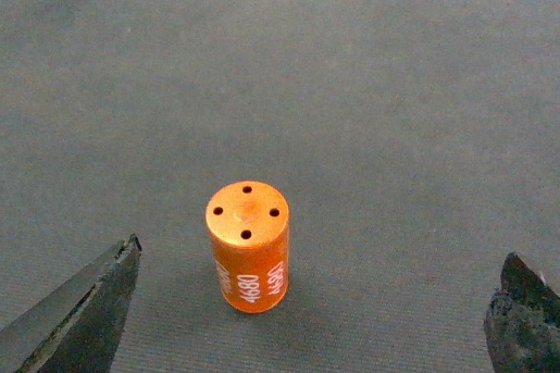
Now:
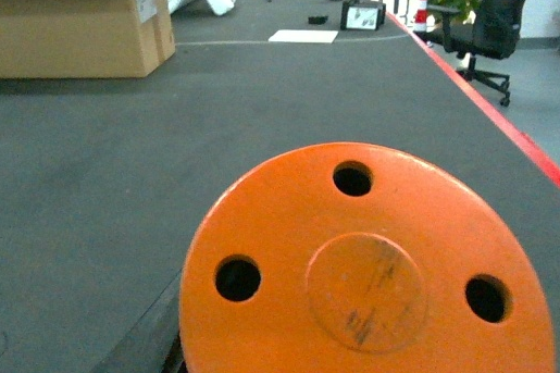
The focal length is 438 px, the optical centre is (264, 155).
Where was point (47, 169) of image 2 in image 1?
[39, 0]
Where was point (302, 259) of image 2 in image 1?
moved
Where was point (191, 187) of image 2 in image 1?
[203, 31]
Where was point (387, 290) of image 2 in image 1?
moved
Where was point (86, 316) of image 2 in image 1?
[71, 164]
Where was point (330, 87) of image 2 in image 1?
out of view
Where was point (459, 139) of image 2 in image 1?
out of view
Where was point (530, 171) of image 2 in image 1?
out of view
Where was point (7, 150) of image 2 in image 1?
out of view
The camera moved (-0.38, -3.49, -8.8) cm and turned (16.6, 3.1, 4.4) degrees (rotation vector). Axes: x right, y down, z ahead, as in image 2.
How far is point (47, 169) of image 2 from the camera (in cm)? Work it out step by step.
Same point in image 1: (39, 0)
Lens distortion: small
With the camera's turn undone = (39, 0) rotated by (-16.6, -3.1, -4.4) degrees = (15, 148)
Disparity in x = 15 − 47 = -32 px
Pixels from centre = 15 − 264 = -249 px
Depth = (focal length × move right − pixels from centre × move ahead) / disparity = (438 × (-0.38) − (-249) × (-8.8)) / (-32) = (-166.44 − 2191.2) / (-32) = -2357.64 / (-32) = 73.7 cm
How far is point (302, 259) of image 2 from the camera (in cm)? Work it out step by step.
Same point in image 1: it moved, so can't triangulate
Estimated depth ≈ 7.3 cm
